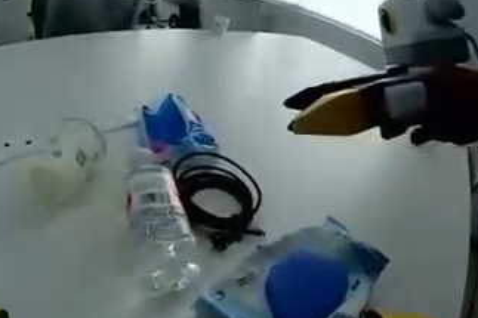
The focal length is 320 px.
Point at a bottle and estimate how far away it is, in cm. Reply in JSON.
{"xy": [165, 261], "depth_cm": 26.0}
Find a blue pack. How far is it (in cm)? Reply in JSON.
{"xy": [293, 300], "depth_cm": 27.1}
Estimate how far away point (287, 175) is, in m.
0.464
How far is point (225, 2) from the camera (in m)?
1.414
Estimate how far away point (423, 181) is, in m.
0.547
